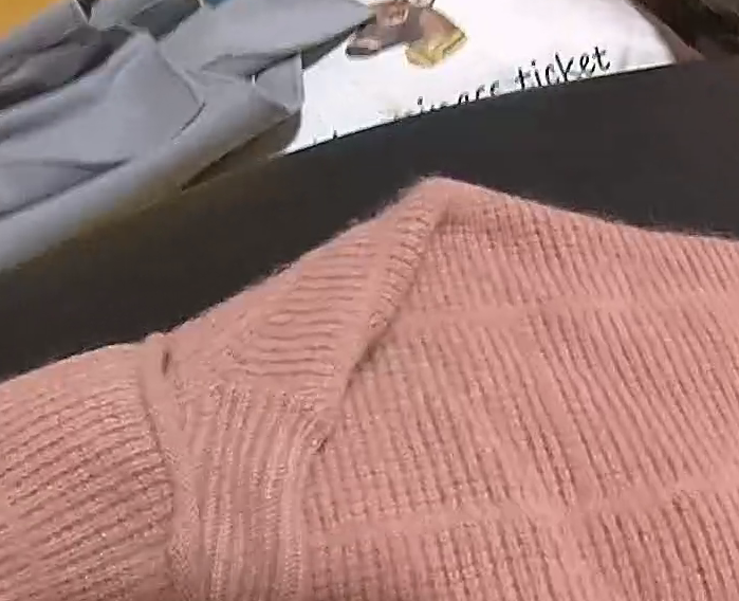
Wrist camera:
<question>Say the depth of the spot at pixel (214, 250). Answer in cm. A rough figure will do.</question>
<answer>Around 24 cm.</answer>
<question>For the log: distance between the spot at pixel (461, 533) and the spot at pixel (214, 250)? Answer in cm. A rough figure will do.</question>
<answer>About 15 cm, straight-line.</answer>
<question>Compute the depth of the spot at pixel (442, 159) in camera coordinates. Answer in cm. A rough figure will do.</question>
<answer>25 cm or so.</answer>
<question>What depth does the camera see the spot at pixel (262, 126) at? Answer in cm. A rough figure will do.</question>
<answer>Somewhere near 47 cm.</answer>
<question>Compute the depth of the spot at pixel (289, 251) in camera coordinates. Answer in cm. A rough figure will do.</question>
<answer>Around 23 cm.</answer>
<question>What distance separates the spot at pixel (80, 462) from the camera? Answer in cm. A rough figure will do.</question>
<answer>12 cm from the camera.</answer>
<question>How far back from the lens is the spot at pixel (461, 533)? Answer in cm. A rough figure will do.</question>
<answer>13 cm or so.</answer>
